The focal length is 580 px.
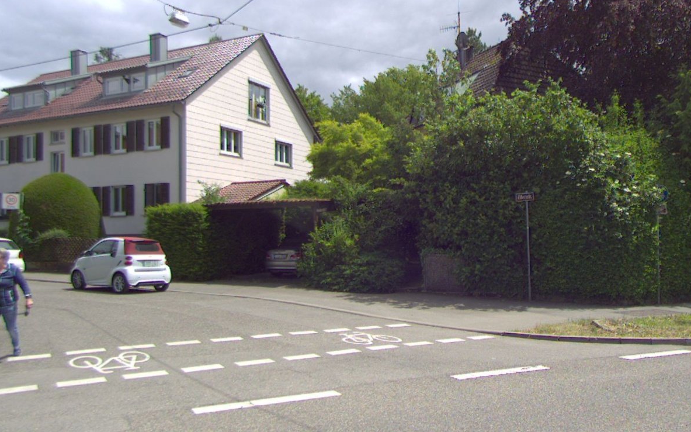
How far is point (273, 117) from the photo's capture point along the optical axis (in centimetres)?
3226

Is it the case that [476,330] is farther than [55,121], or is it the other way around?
[55,121]

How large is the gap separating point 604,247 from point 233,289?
33.9 feet

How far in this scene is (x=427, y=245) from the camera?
54.7ft

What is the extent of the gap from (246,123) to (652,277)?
2140 centimetres

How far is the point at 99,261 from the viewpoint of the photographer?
57.1ft

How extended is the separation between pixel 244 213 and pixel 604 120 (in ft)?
44.8

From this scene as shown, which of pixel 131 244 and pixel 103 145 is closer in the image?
pixel 131 244

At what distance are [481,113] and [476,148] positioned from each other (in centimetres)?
102

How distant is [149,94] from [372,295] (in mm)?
17061

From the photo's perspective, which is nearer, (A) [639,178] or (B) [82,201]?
(A) [639,178]

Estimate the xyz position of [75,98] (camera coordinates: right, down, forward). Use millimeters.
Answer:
(-13280, -5576, 30632)

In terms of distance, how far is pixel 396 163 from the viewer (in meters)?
19.2

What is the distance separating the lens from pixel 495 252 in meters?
15.4

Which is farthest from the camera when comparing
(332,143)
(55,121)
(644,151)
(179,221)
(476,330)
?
(55,121)

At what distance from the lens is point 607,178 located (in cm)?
1428

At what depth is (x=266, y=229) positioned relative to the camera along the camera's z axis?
23.9m

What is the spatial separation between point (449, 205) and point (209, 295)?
270 inches

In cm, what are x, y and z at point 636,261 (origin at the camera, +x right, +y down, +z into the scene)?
(761, 112, 1422)

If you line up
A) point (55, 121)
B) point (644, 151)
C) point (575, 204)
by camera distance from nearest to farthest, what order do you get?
point (575, 204), point (644, 151), point (55, 121)

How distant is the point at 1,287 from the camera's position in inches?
337

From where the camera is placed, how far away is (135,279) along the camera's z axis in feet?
57.2

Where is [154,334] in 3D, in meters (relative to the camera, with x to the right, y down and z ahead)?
(-3.08, 1.87, 9.76)
